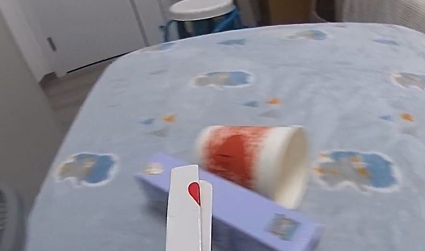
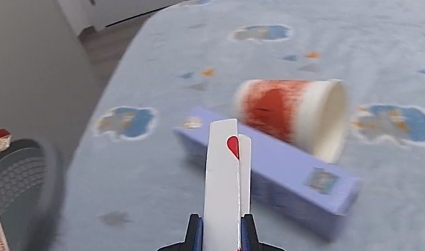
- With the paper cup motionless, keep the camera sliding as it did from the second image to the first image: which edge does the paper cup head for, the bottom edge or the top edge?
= the bottom edge
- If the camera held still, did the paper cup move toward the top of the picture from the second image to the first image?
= no
